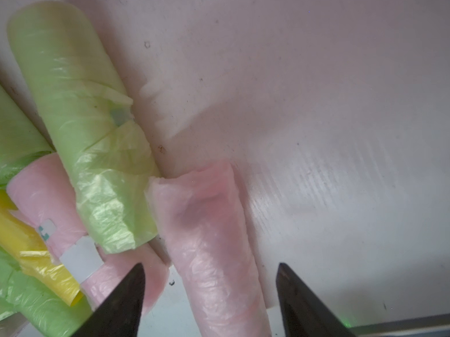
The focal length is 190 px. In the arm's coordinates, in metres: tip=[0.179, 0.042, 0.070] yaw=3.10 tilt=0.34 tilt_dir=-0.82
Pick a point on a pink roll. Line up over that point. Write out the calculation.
Pink roll: at (206, 225)
Going straight down, the gripper lands at: (220, 244)
Offset right in the image ≈ -0.009 m
Offset up in the image ≈ 0.011 m
Image right, in the arm's axes = (cos(yaw), sin(yaw)) = (cos(3.10), sin(3.10)) = (-0.999, 0.042)
Image up, in the arm's axes = (-sin(yaw), cos(yaw)) = (-0.042, -0.999)
Move = offset right · image right + offset up · image up = -0.009 · (-0.999, 0.042) + 0.011 · (-0.042, -0.999) = (0.009, -0.011) m
Goal = tip + move = (0.179, 0.042) + (0.009, -0.011) = (0.188, 0.031) m
Length of the move = √(0.009² + (-0.011)²) = 0.014 m
Already lined up (within 0.02 m)? 0.014 < 0.02, so yes
